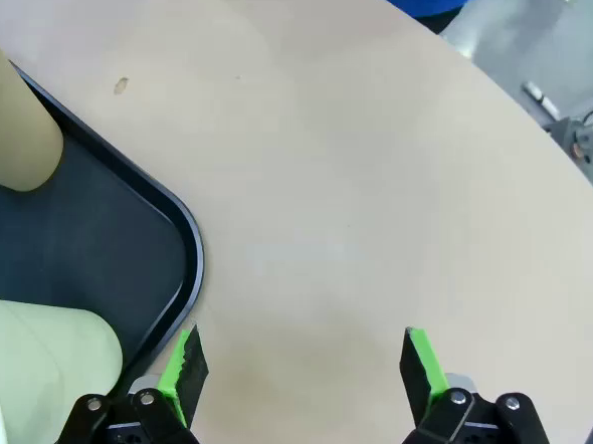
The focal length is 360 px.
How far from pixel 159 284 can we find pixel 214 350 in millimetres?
58

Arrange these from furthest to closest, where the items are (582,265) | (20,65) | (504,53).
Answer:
1. (504,53)
2. (582,265)
3. (20,65)

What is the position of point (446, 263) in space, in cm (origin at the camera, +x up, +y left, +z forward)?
(-3.2, -11.8, 27.0)

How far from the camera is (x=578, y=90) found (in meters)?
1.41

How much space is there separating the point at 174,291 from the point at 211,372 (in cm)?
6.1

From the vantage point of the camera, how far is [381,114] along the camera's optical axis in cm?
28.8

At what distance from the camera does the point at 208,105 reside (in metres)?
0.27

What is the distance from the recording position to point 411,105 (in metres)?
0.29

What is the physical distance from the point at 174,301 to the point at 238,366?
0.06 meters

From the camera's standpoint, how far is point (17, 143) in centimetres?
18.0

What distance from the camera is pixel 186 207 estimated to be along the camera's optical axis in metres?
0.24

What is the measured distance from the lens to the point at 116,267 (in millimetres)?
233

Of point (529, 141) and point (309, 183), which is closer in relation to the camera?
point (309, 183)

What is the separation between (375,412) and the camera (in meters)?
0.24

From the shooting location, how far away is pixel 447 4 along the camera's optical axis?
0.44 m

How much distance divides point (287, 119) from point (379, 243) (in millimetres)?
117

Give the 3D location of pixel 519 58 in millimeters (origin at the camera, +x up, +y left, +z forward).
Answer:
(771, -1031, 1370)

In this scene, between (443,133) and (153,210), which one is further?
(443,133)

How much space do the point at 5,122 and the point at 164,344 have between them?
176mm

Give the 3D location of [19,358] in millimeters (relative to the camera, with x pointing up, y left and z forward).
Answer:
(-48, 100, 99)

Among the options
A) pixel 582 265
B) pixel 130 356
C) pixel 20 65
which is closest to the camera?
pixel 130 356

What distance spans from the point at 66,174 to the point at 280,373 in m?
0.22

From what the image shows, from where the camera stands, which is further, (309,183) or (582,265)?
(582,265)
